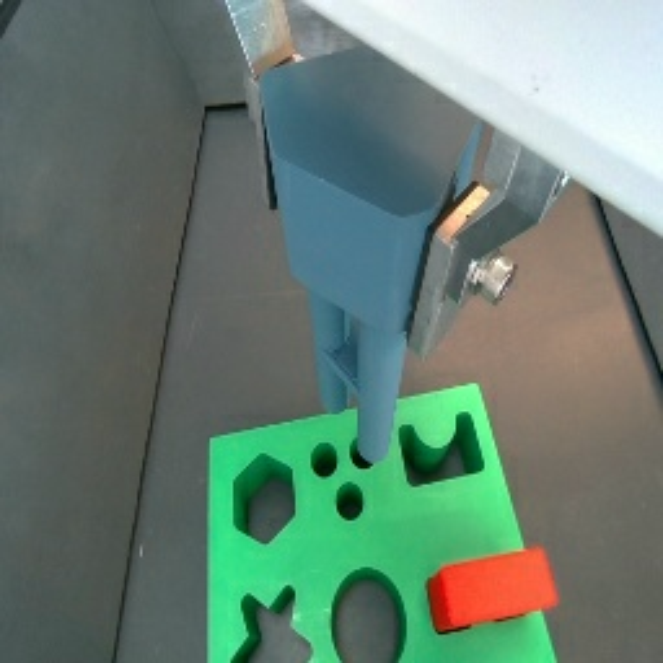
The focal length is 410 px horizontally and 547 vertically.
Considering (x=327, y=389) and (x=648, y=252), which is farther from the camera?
(x=648, y=252)

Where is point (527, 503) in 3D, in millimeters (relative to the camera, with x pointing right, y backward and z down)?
(177, -350, 111)

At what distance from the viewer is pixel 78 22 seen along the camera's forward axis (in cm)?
45.8

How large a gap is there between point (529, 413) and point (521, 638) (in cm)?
16.2

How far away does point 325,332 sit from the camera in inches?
7.83

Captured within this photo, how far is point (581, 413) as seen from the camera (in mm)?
378

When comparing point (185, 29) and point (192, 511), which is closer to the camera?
point (192, 511)

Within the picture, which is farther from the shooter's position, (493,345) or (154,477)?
(493,345)

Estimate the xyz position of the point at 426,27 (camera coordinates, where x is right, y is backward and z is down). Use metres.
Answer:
(0.019, -0.075, -0.043)

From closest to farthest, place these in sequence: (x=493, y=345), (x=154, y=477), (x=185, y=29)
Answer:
1. (x=154, y=477)
2. (x=493, y=345)
3. (x=185, y=29)

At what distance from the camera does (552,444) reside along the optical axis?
369 mm

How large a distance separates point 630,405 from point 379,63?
378mm

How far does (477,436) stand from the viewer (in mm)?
326

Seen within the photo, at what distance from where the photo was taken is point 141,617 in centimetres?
33.4

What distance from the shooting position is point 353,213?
122 millimetres

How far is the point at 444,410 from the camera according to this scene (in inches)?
13.25

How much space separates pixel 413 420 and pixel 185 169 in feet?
1.235

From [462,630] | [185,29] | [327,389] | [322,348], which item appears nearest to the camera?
[322,348]

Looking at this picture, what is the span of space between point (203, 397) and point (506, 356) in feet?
1.007

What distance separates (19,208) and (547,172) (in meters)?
0.424

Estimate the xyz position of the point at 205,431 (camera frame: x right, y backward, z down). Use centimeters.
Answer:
(-11.5, -39.5, 7.1)

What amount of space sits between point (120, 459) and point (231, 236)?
0.226 metres

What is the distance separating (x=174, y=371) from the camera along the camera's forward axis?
1.387 feet
